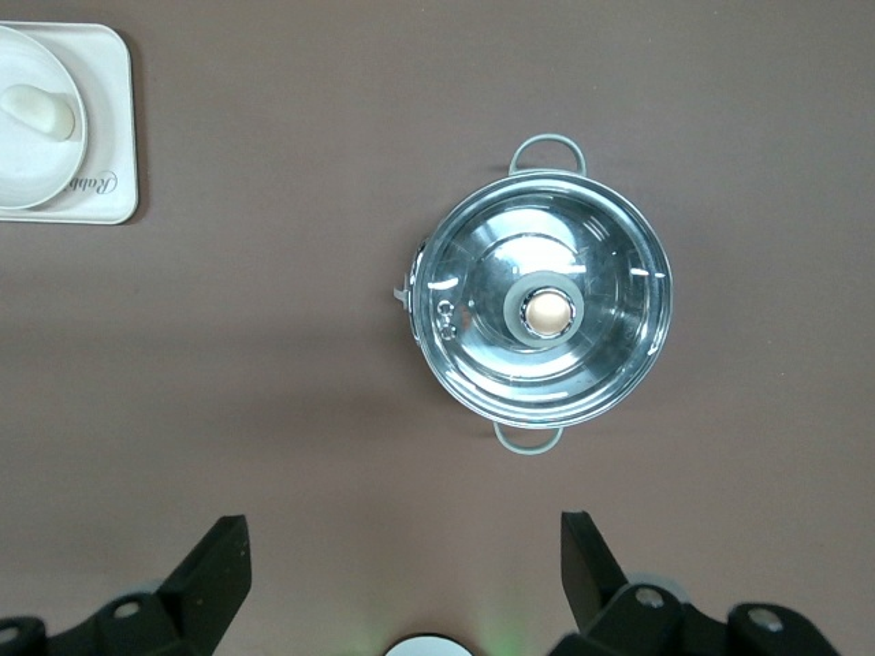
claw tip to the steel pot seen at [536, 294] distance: 30 cm
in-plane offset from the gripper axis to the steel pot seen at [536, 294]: right 9 cm and up 6 cm
